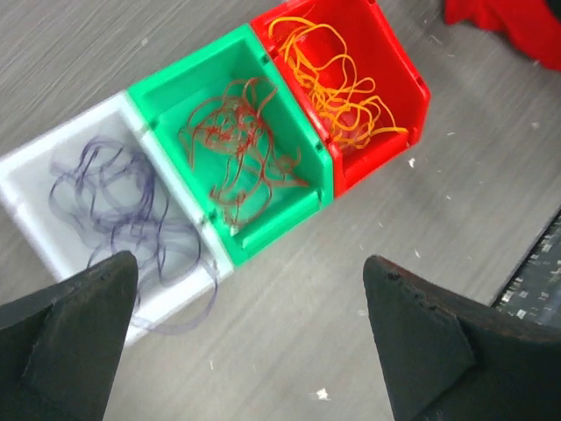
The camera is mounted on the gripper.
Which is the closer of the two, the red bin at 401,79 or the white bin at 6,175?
the white bin
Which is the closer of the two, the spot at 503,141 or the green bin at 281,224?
the green bin at 281,224
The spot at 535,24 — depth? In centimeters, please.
about 48.8 centimeters
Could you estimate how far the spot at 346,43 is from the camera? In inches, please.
about 16.0 inches
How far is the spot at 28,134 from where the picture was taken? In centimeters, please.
about 34.4 centimeters
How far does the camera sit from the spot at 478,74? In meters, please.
about 0.481 meters
